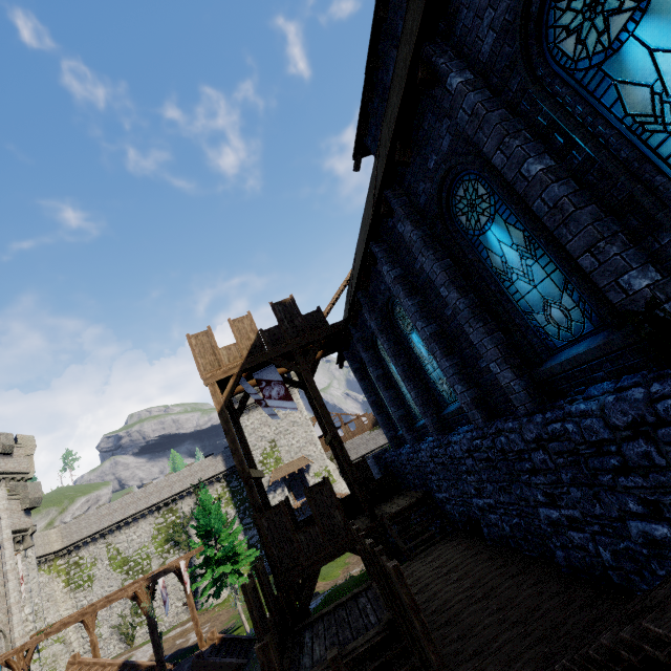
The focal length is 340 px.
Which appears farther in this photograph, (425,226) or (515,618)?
(425,226)

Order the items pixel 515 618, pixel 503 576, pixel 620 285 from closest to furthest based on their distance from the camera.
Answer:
pixel 620 285
pixel 515 618
pixel 503 576

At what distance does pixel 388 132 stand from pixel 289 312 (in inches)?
359

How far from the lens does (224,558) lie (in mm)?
25891

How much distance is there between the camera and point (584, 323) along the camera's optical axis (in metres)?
5.26

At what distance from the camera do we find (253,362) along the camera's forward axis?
576 inches

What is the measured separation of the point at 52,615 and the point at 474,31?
59.5 m

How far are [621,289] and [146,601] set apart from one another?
2490 cm

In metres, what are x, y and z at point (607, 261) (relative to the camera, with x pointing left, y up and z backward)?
(-3.33, 0.91, -4.11)

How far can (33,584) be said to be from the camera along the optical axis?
2745cm

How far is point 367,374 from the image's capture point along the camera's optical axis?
17.3 m

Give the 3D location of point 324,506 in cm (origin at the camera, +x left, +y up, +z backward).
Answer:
(42, -649, -1270)

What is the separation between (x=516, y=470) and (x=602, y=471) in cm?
217

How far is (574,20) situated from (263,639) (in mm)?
11960

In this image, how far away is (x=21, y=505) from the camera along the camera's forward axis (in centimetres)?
2453

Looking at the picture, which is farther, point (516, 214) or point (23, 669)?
point (23, 669)

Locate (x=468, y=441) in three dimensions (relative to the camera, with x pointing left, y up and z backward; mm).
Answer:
(-3533, -2835, -8938)

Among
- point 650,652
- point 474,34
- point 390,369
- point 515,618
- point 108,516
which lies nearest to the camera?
point 650,652

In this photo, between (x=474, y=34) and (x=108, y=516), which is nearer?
(x=474, y=34)

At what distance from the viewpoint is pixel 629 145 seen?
3.87 metres

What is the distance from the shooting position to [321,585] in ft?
92.2

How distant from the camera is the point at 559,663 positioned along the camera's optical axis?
159 inches

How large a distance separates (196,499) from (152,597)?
28525 millimetres
